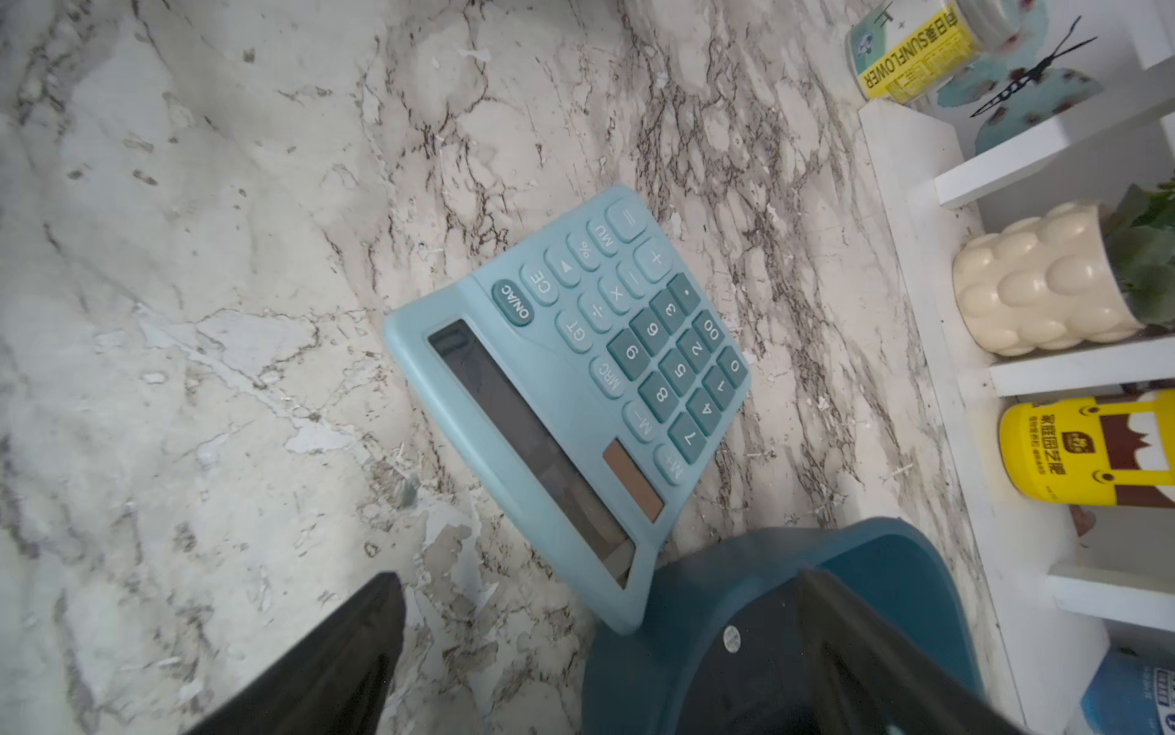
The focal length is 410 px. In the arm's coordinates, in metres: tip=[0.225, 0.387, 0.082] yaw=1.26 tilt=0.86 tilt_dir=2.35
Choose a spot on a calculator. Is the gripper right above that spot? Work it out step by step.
Calculator: at (573, 363)
Going straight down, the gripper lands at: (503, 556)
Error right in the image ≈ 0.015 m
Error up in the image ≈ 0.066 m
Image right, in the arm's axes = (cos(yaw), sin(yaw)) = (cos(1.26), sin(1.26)) = (0.306, 0.952)
Image up, in the arm's axes = (-sin(yaw), cos(yaw)) = (-0.952, 0.306)
Move = error right * image right + error up * image up = 0.015 * (0.306, 0.952) + 0.066 * (-0.952, 0.306) = (-0.058, 0.034) m
Target = tip + move = (0.225, 0.387) + (-0.058, 0.034) = (0.167, 0.421) m
Distance to move = sqrt((-0.058)^2 + 0.034^2) = 0.067 m
Lined up (within 0.02 m)? 0.067 >= 0.02, so no
